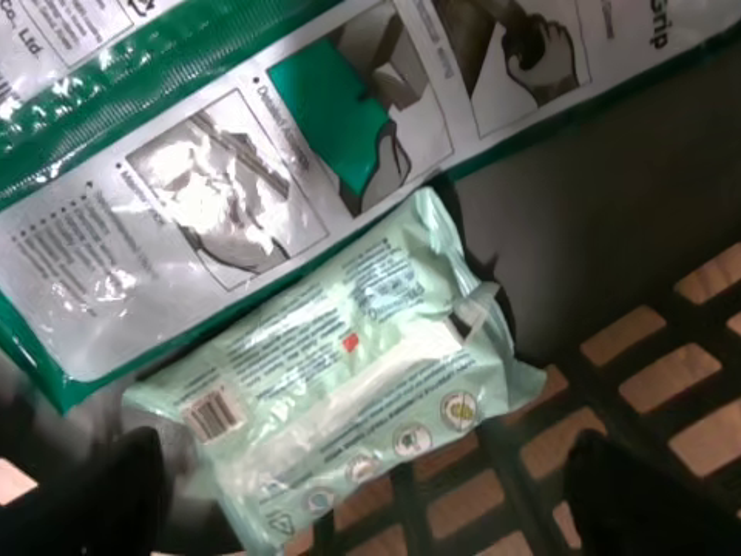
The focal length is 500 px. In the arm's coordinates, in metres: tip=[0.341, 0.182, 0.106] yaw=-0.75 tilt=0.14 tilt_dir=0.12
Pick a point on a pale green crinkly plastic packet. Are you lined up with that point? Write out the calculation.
Pale green crinkly plastic packet: at (345, 385)
Where the gripper would land: (338, 308)
Error right in the image ≈ 0.002 m
Error up in the image ≈ -0.026 m
Image right, in the arm's axes = (cos(yaw), sin(yaw)) = (cos(-0.75), sin(-0.75)) = (0.732, -0.682)
Image up, in the arm's axes = (-sin(yaw), cos(yaw)) = (0.682, 0.732)
Move = error right × image right + error up × image up = 0.002 × (0.732, -0.682) + (-0.026) × (0.682, 0.732) = (-0.016, -0.020) m
New position = tip + move = (0.341, 0.182) + (-0.016, -0.020) = (0.325, 0.162) m
Distance to move = √((-0.016)² + (-0.020)²) = 0.026 m
Lined up (within 0.02 m)? 0.026 ≥ 0.02, so no
